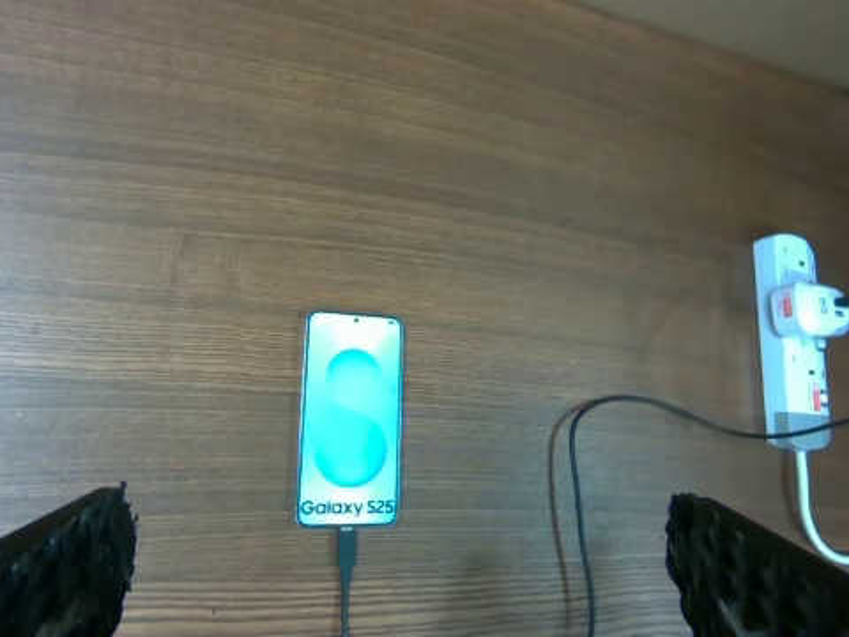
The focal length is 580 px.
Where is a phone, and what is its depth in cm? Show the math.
Location: (349, 453)
Edge pixels: (347, 524), (354, 315)
Apparent size = sqrt((354 - 347)^2 + (524 - 315)^2) = 209 px
Real size ≈ 14.3 cm
Depth = focal length * real size / apparent size = 580 * 14.3 / 209 = 39.7 cm
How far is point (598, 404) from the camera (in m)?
0.48
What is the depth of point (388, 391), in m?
0.41
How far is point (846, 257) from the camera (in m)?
0.62
